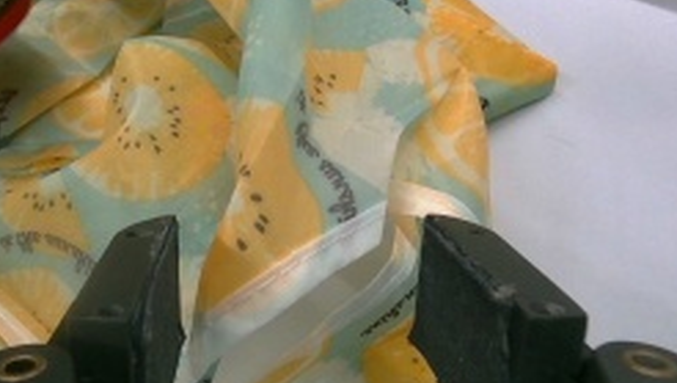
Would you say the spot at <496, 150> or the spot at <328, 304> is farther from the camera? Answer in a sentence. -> It would be the spot at <496, 150>.
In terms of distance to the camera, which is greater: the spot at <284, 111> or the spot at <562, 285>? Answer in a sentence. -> The spot at <562, 285> sits farther back.
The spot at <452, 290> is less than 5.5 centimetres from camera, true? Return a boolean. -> false
